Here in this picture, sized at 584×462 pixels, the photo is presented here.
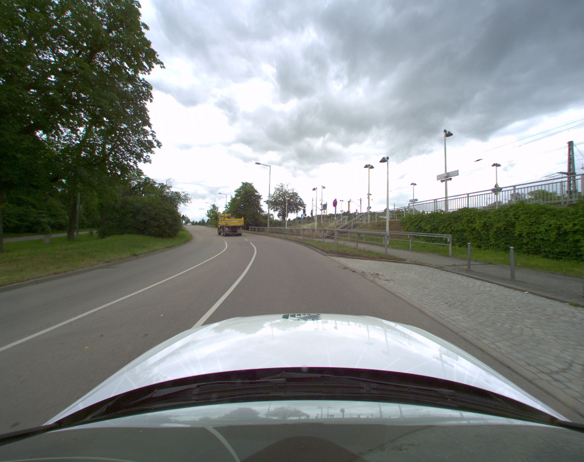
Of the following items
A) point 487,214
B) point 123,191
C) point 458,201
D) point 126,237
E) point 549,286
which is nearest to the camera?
point 549,286

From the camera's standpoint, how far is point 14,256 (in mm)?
9688

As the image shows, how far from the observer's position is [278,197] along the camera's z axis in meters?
41.1

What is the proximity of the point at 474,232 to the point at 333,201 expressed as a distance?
8.37 metres

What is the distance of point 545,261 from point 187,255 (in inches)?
657

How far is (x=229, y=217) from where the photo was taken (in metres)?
37.5

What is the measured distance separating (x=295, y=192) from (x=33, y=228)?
32.9m

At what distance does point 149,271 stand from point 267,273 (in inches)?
183

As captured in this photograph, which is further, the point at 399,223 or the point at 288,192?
the point at 288,192

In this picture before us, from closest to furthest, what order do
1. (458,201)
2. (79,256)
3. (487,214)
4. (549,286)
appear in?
(549,286) → (79,256) → (487,214) → (458,201)

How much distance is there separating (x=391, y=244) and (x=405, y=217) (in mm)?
3891

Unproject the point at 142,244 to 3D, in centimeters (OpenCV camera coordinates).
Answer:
(-994, 85, 1596)

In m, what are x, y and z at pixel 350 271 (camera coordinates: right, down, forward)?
(2.01, 1.36, 7.95)

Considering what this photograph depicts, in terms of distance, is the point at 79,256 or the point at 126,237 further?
the point at 126,237

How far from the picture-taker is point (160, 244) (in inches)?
676

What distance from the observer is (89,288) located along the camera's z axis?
6.65 metres

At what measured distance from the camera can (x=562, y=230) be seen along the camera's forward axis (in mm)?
9604

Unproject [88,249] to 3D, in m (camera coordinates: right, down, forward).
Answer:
(-10.04, 0.91, 11.91)

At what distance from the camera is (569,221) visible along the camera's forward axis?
9.35m

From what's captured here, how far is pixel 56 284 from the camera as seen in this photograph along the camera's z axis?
740 cm

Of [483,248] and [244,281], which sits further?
[483,248]

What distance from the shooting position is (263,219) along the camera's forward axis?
6100 centimetres

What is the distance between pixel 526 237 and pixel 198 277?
14.5 m
